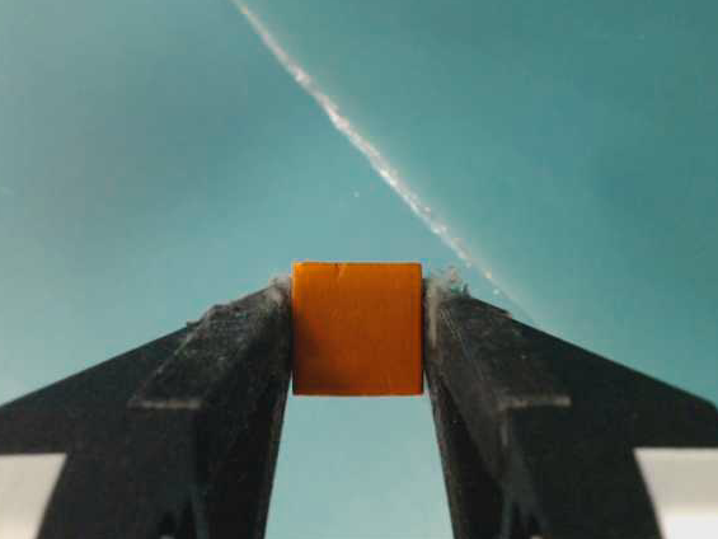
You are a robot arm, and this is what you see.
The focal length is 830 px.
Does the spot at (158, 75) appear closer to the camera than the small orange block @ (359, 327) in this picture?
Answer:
no
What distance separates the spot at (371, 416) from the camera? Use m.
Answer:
approximately 0.33 meters
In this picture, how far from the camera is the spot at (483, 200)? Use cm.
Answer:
approximately 33 centimeters
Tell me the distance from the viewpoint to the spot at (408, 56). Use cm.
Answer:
approximately 33 centimeters
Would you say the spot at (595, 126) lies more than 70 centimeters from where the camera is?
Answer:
no
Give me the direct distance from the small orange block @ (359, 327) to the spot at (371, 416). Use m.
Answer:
approximately 0.19 meters
